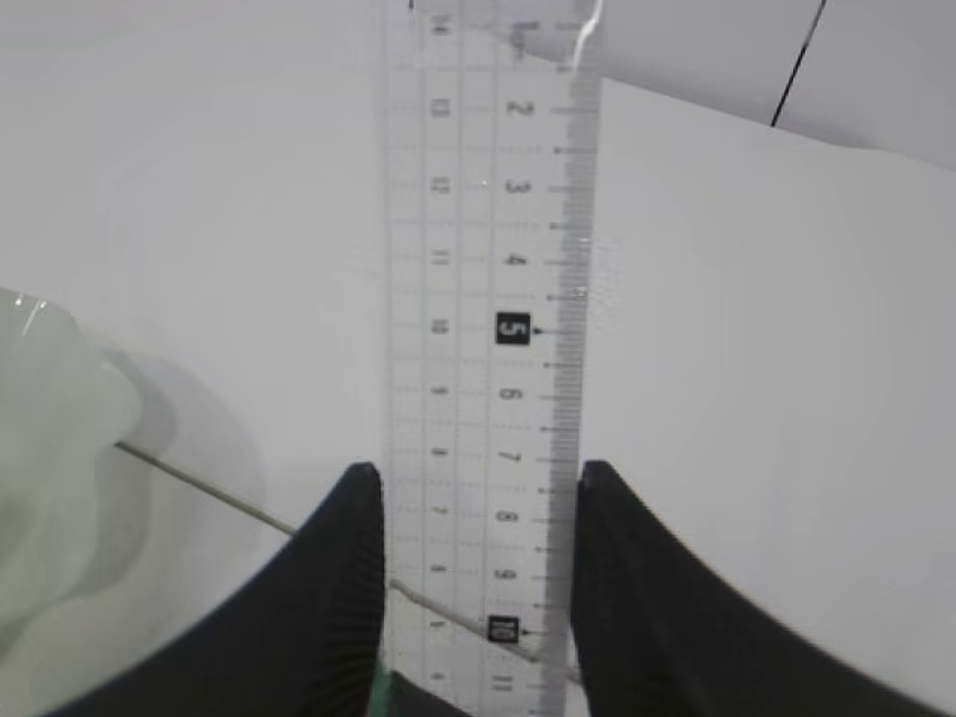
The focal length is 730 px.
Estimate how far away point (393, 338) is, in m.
0.109
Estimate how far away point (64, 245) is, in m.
0.442
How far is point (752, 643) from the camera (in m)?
0.070
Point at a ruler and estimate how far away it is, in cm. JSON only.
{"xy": [489, 123], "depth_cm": 9.7}
